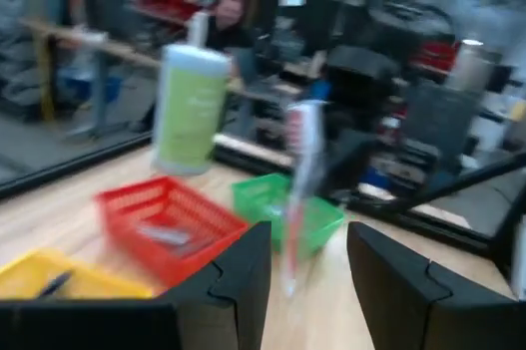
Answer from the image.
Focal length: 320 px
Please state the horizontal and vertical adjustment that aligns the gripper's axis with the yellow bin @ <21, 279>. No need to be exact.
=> Left 224 mm, down 109 mm
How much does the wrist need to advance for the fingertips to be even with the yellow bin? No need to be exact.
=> 121 mm
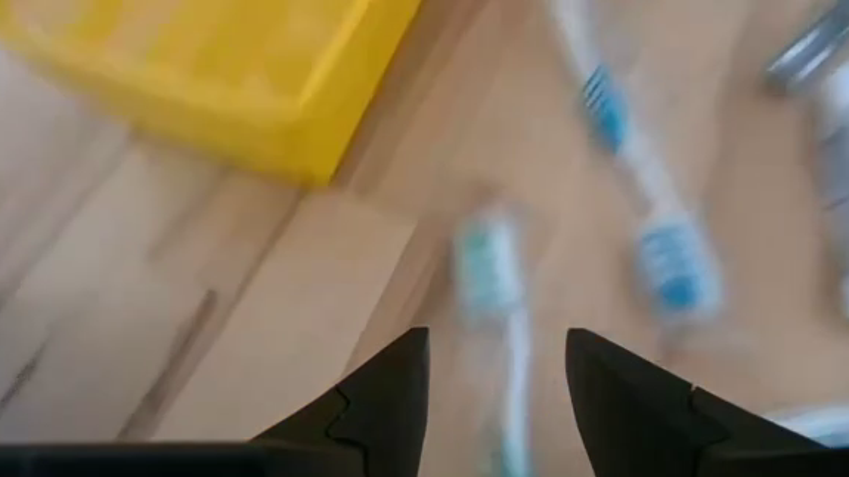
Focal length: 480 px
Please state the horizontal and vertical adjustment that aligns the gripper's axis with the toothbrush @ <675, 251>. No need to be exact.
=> Right 64 mm, up 6 mm
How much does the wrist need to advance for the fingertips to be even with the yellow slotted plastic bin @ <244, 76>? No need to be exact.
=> 106 mm
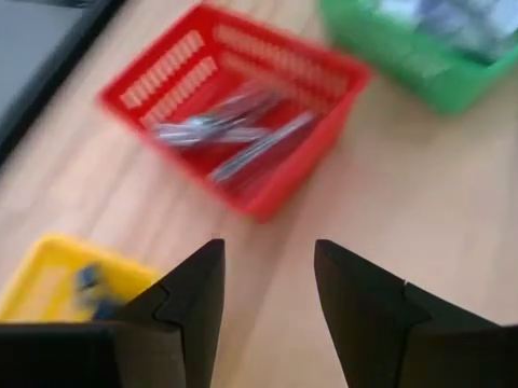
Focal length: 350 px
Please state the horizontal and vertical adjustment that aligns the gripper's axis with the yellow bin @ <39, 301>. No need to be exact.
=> Left 129 mm, down 72 mm
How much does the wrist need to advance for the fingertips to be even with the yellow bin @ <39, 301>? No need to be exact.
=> 74 mm
